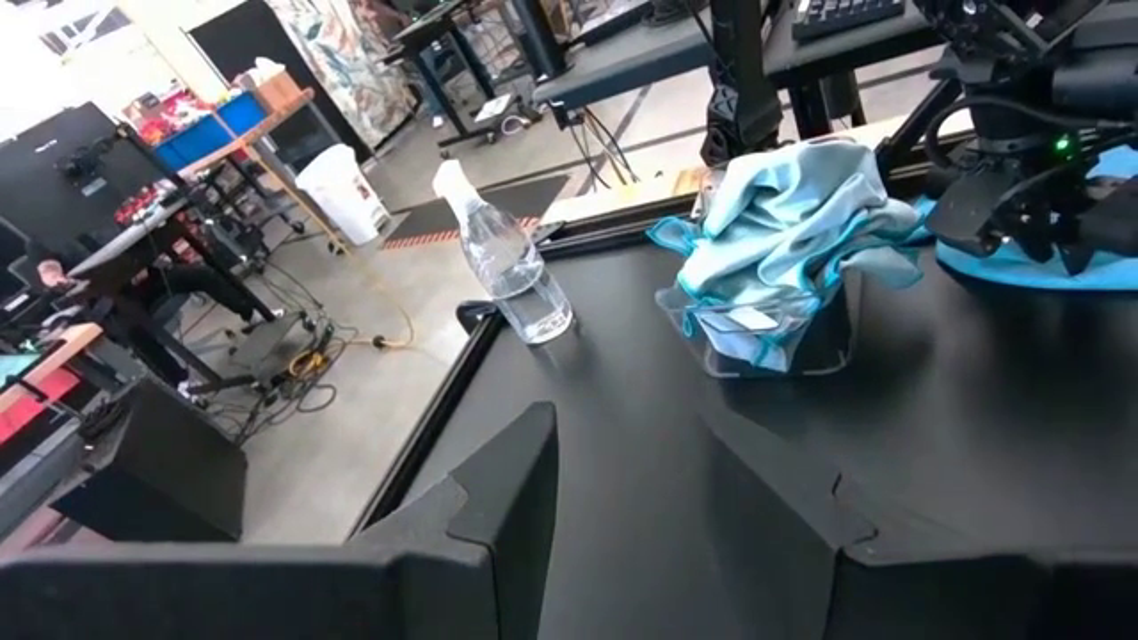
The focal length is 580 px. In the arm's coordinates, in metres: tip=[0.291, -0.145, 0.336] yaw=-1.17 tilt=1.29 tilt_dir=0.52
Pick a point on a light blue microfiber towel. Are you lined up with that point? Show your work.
Light blue microfiber towel: pixel (804, 221)
Going straight down, the gripper lands: below the image
Error right in the image ≈ 0.113 m
Error up in the image ≈ 0.362 m
Image right, in the arm's axes = (cos(yaw), sin(yaw)) = (cos(-1.17), sin(-1.17)) = (0.390, -0.921)
Image up, in the arm's axes = (-sin(yaw), cos(yaw)) = (0.921, 0.390)
Move = error right * image right + error up * image up = 0.113 * (0.390, -0.921) + 0.362 * (0.921, 0.390) = (0.377, 0.037) m
Target = tip + move = (0.291, -0.145) + (0.377, 0.037) = (0.668, -0.108) m
Length of the move = sqrt(0.377^2 + 0.037^2) = 0.379 m
Lined up (within 0.02 m)? 0.379 >= 0.02, so no
